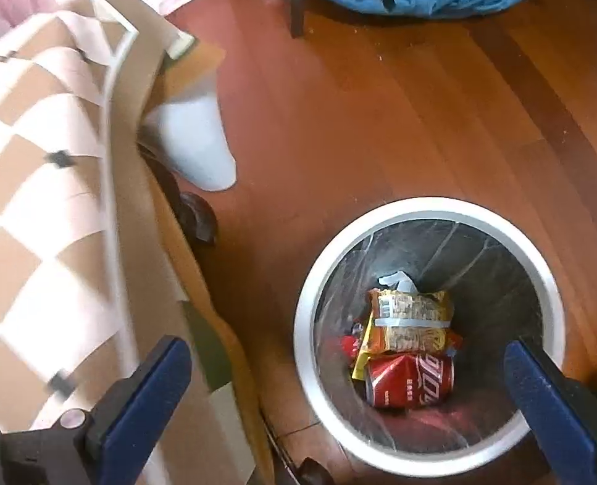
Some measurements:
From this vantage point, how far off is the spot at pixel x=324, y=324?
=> Approx. 332 mm
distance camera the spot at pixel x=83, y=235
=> Approx. 166 mm
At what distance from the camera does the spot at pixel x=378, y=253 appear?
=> Approx. 376 mm
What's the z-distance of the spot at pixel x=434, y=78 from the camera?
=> Approx. 667 mm
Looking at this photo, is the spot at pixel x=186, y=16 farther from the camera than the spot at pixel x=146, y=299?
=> Yes
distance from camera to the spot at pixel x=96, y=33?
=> Approx. 249 mm
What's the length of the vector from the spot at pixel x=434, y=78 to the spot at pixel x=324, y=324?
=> Approx. 575 mm
